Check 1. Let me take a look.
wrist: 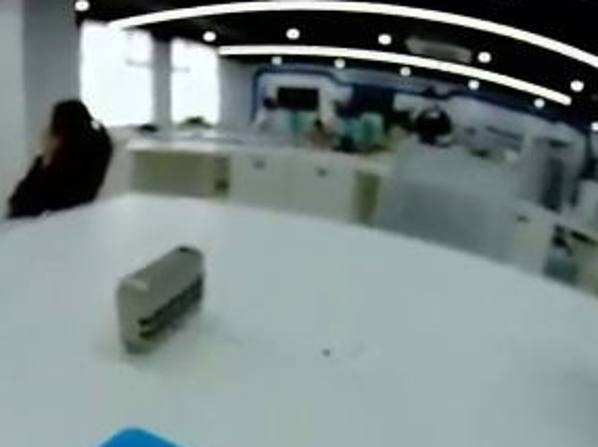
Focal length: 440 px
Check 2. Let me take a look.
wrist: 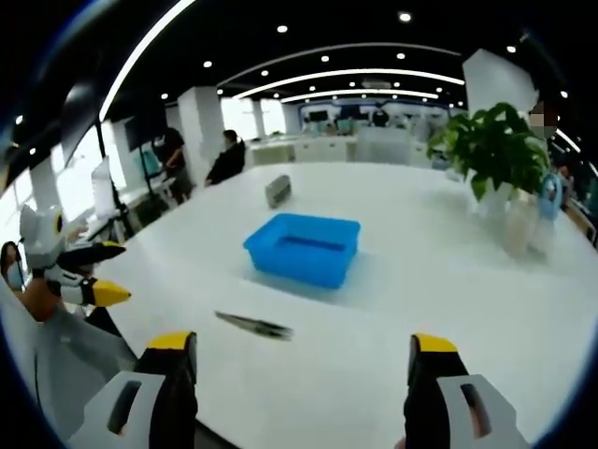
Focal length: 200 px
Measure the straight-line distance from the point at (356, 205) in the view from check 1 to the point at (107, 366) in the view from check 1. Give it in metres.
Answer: 2.39 m
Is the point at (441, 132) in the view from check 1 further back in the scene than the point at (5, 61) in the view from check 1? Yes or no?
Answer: Yes
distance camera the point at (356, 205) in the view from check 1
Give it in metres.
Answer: 2.66 m
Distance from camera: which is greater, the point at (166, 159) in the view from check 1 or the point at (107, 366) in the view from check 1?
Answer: The point at (166, 159) in the view from check 1
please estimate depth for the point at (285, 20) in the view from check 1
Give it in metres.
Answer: 5.34 m
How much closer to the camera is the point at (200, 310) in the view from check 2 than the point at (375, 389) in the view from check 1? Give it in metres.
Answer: 0.09 m
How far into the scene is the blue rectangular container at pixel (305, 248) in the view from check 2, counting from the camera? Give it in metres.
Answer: 0.38 m
